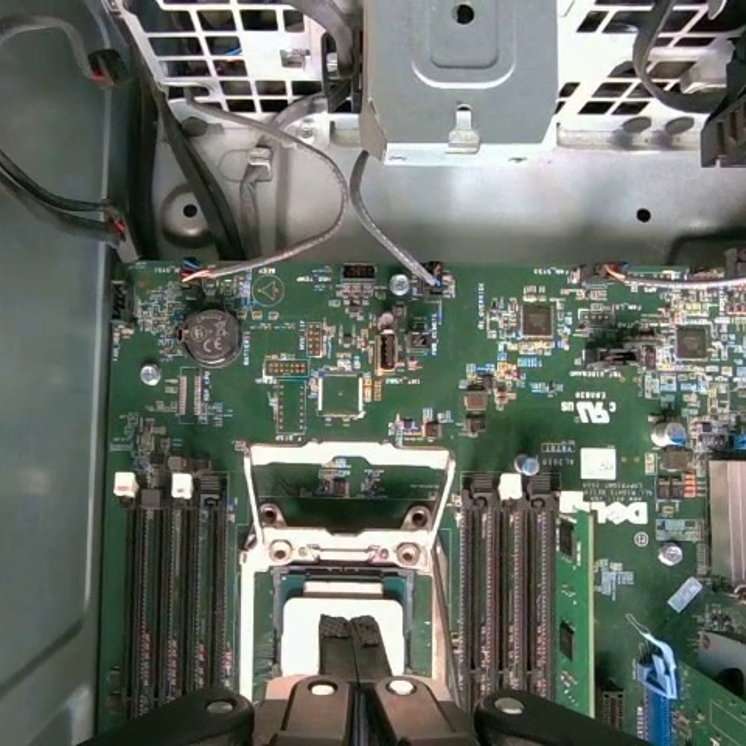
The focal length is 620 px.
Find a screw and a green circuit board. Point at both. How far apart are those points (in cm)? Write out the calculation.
Screw: pixel (148, 373), depth ≈ 23.3 cm
Green circuit board: pixel (569, 369), depth ≈ 23.0 cm
Difference across the image ≈ 15.9 cm
Depth difference = 23.3 − 23.0 = 0.3 cm
Distance = √(difference across the image² + depth difference²) = √(15.9² + 0.3²) = 15.9 cm
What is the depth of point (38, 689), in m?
0.185
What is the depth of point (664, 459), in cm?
22.5
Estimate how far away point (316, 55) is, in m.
0.206
